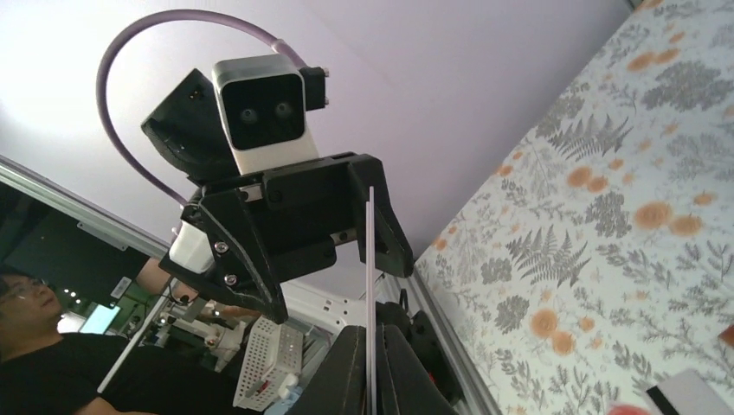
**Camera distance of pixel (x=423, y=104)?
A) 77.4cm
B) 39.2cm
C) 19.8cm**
A) 77.4cm

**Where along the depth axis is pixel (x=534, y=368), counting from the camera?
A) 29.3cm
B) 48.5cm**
B) 48.5cm

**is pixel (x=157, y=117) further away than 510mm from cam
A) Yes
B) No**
B) No

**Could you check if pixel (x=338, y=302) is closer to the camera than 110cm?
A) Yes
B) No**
A) Yes

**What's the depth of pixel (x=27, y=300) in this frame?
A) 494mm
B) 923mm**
B) 923mm

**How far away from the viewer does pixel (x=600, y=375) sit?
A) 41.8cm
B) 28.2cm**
A) 41.8cm

